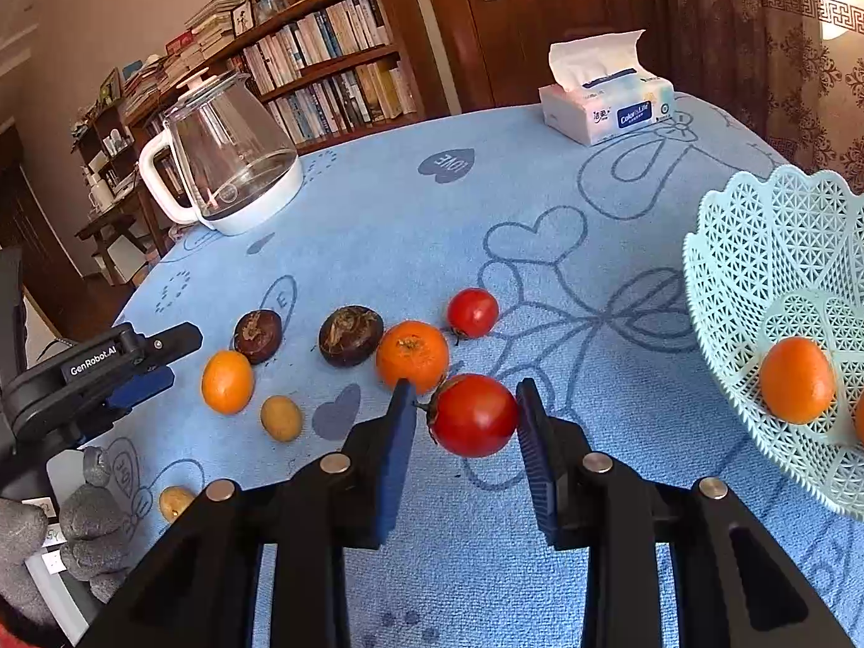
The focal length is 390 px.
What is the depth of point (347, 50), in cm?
108.4
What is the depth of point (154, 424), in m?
0.23
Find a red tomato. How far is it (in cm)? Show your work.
Position in the image: (472, 414)
Edges: (436, 393), (509, 438)
Size in the image = sqrt((509 - 436)**2 + (438 - 393)**2) = 86 px
Real size ~ 2.6 cm
Distance from the camera = focal length * real size / size in the image = 390 * 2.6 / 86 = 11.8 cm
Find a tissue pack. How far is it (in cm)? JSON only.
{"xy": [601, 94], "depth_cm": 32.7}
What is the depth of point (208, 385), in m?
0.21
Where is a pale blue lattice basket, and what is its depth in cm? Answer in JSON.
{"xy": [790, 254], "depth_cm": 18.0}
